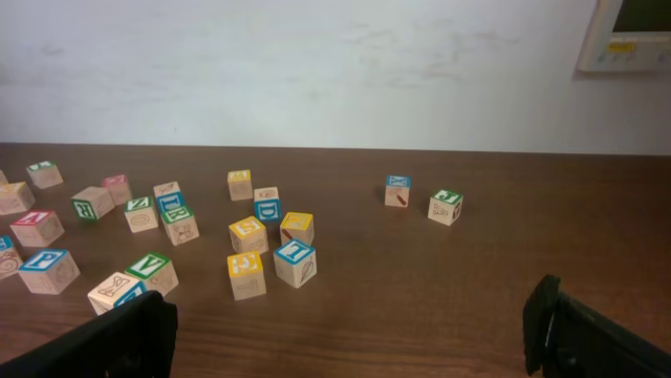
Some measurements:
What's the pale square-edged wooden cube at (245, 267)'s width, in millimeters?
30 millimeters
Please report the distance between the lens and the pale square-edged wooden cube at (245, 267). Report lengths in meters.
0.314 meters
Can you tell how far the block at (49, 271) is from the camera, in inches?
12.5 inches
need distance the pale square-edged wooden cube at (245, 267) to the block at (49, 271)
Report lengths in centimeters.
18.7 centimeters
